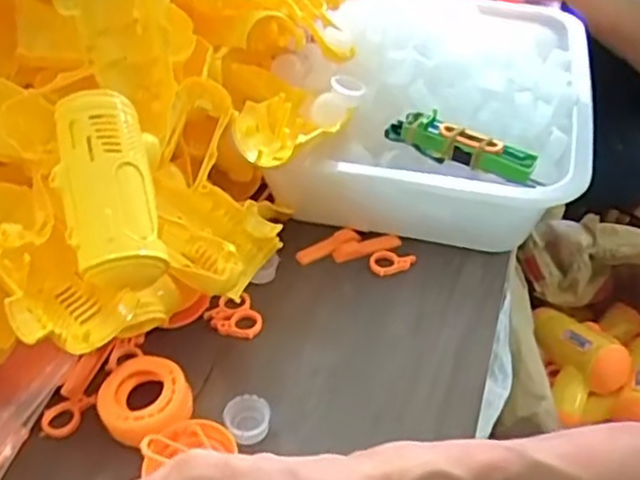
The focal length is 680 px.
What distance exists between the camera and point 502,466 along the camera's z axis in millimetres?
287

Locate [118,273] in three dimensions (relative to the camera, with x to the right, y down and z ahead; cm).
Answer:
(-12.3, 2.1, 41.8)

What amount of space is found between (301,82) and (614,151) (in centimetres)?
54.3

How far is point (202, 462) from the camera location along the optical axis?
244mm

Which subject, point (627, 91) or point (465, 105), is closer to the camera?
point (465, 105)

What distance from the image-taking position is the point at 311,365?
0.504 metres

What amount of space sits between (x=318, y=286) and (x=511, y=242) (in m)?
0.165

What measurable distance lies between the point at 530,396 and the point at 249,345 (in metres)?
0.304

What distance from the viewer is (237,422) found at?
17.78 inches

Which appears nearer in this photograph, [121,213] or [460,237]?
[121,213]

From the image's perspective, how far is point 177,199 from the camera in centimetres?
50.2

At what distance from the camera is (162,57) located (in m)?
0.510

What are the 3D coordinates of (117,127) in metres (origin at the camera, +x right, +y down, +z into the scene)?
(-0.132, -0.073, 0.442)

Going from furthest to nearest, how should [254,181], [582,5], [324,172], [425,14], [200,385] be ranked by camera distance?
[582,5] > [425,14] > [254,181] > [324,172] > [200,385]

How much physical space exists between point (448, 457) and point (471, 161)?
31.6 cm

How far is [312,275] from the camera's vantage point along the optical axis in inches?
22.43

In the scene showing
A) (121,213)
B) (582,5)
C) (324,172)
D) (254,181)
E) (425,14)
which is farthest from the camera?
(582,5)

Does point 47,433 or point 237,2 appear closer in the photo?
point 47,433

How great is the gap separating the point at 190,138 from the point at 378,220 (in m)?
0.183

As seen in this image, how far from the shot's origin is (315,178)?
1.845 feet

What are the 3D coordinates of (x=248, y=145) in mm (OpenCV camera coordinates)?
(-55, -73, 530)

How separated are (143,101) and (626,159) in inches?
29.29

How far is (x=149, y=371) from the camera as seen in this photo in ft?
1.521
